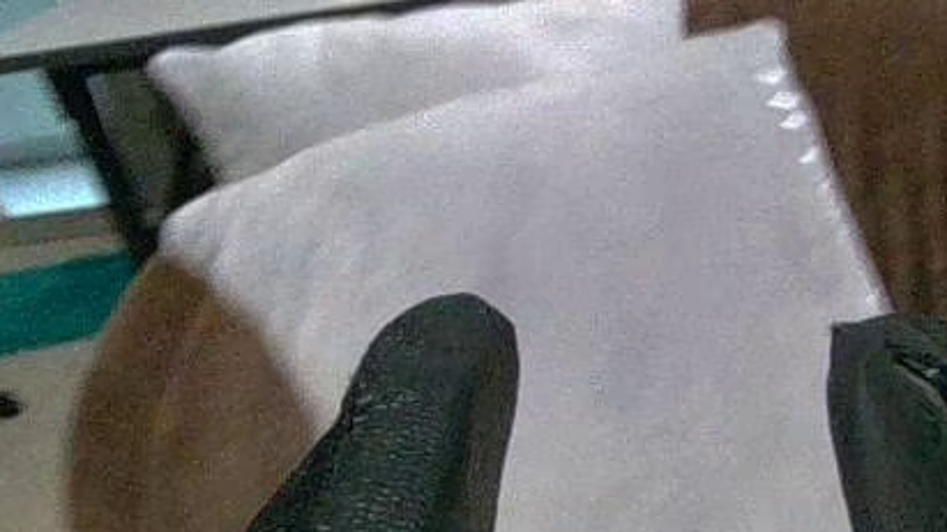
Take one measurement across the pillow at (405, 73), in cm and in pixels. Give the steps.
Physical size ≈ 26.1 cm
Opposite edges: (185, 118), (682, 19)
Size in pixels = sqrt((682 - 185)^2 + (118 - 19)^2) = 507 px
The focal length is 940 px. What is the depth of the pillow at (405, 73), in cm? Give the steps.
Depth = focal length * physical size / size in pixels = 940 * 26.1 / 507 = 48.4 cm
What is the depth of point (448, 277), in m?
0.340
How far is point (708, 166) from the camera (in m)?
0.379
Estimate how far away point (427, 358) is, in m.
0.076
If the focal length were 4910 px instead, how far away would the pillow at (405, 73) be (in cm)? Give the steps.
Depth = focal length * physical size / size in pixels = 4910 * 26.1 / 507 = 252.8 cm
